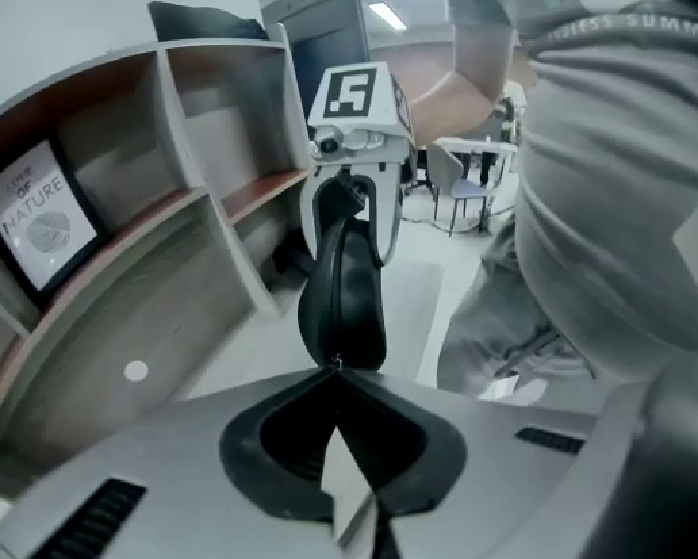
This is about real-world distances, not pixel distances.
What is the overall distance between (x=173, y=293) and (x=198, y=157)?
10.83 inches

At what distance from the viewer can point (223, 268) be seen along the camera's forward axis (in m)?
0.430

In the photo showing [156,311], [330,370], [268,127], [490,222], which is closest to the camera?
[330,370]

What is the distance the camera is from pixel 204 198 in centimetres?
26.2

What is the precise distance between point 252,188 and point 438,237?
1.784 metres

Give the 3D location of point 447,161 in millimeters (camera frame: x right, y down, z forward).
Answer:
(748, -871, 1326)

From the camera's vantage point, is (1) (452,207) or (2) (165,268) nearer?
(2) (165,268)

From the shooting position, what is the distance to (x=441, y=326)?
124.7 centimetres

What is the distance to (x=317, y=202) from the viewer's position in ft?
0.678

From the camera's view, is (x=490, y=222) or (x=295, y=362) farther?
(x=490, y=222)

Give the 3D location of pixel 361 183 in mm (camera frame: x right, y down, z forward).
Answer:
(14, -95, 190)

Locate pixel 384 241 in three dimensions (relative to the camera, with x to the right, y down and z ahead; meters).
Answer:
(0.031, -0.032, 0.173)

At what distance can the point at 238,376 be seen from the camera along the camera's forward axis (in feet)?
1.276

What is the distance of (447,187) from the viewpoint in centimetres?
149.0

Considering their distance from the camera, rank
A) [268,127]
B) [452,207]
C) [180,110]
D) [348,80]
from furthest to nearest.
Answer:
1. [452,207]
2. [268,127]
3. [180,110]
4. [348,80]

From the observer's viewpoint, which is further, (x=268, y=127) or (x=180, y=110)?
(x=268, y=127)

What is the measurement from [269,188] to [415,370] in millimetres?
460

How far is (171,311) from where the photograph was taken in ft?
1.100

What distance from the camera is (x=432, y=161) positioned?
154.3 centimetres

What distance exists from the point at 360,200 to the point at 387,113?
105mm

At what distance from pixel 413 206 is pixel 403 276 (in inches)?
78.12

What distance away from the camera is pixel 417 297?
19.29 inches

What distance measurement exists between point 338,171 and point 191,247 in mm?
351
